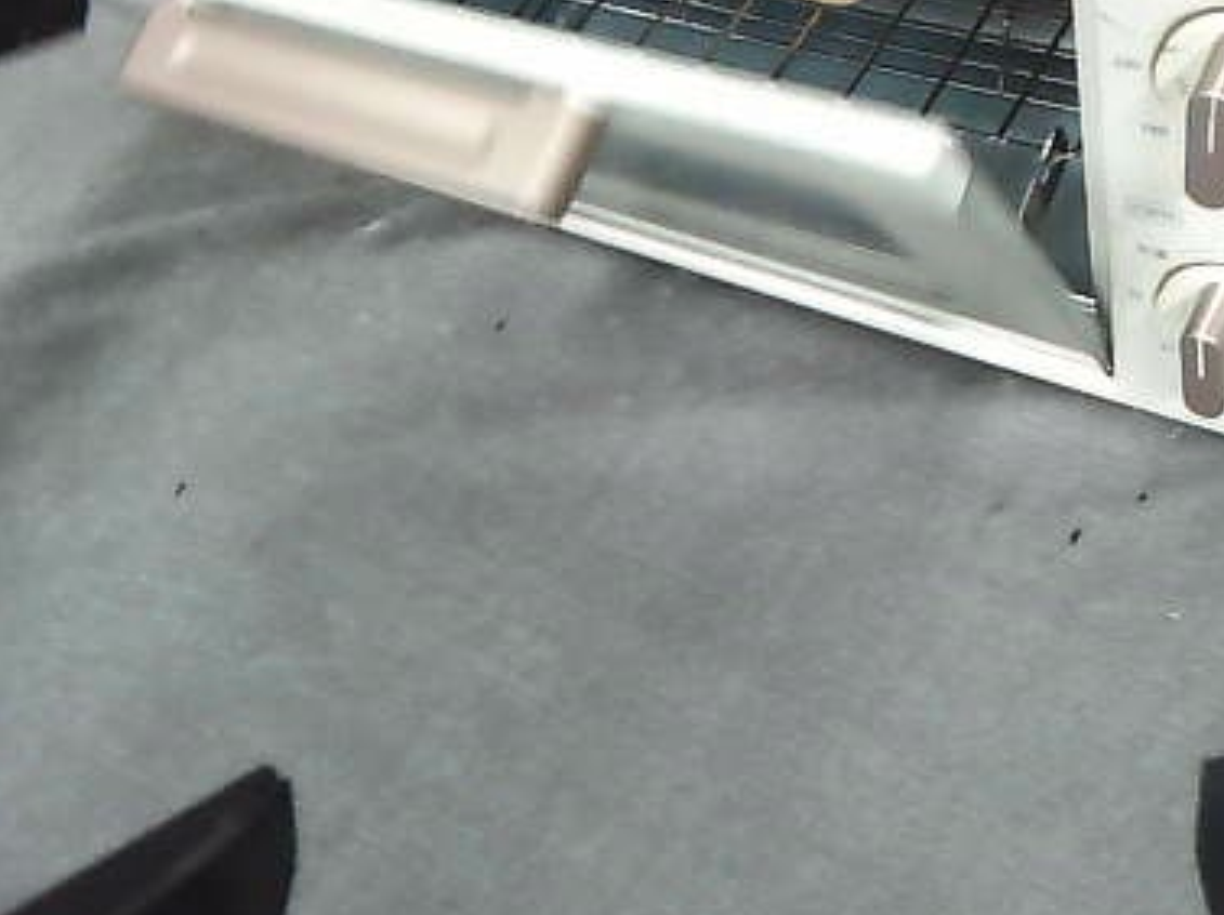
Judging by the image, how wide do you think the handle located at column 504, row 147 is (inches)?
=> ~1.1 inches
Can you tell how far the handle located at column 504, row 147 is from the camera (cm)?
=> ~33.0 centimeters
